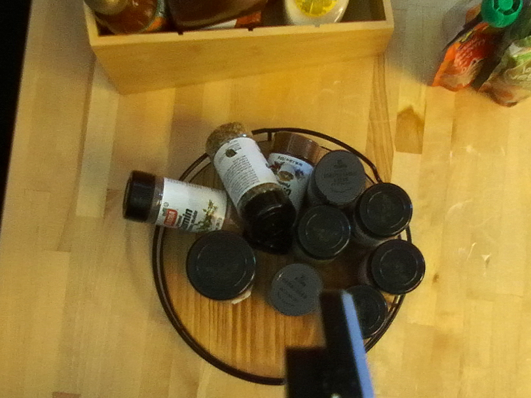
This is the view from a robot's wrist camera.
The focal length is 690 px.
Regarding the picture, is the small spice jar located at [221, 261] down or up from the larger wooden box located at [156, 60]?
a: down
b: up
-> a
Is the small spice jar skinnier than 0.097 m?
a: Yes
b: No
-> a
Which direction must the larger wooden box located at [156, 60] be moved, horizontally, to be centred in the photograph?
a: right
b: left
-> a
